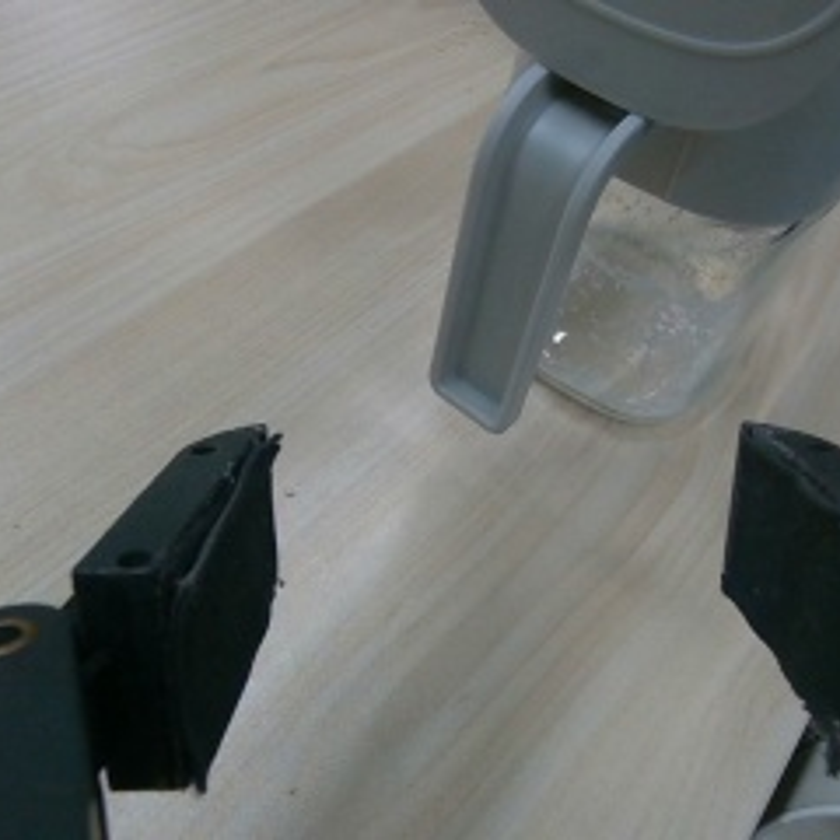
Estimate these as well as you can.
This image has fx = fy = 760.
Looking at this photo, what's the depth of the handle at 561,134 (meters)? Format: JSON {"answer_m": 0.127}
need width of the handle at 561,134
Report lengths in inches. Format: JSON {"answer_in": 0.8}
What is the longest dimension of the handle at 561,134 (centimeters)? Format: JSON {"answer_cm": 6.7}
